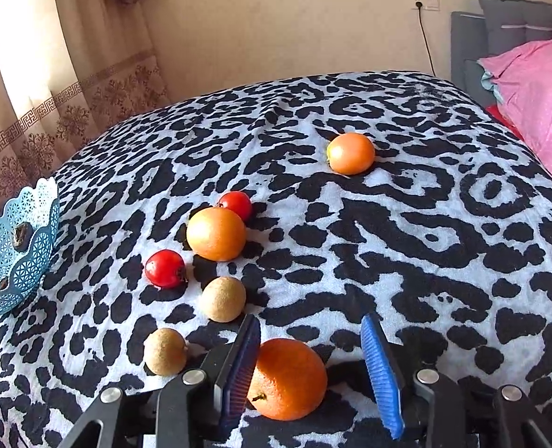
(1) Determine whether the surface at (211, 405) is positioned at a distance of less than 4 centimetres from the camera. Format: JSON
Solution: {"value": false}
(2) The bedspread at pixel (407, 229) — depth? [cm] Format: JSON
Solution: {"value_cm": 18.6}
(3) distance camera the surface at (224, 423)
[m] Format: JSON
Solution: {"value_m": 0.061}
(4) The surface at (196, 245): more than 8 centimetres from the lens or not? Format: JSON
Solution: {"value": true}
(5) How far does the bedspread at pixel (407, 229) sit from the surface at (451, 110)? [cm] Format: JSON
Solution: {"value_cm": 22.8}
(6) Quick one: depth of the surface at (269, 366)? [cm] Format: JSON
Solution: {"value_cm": 10.8}
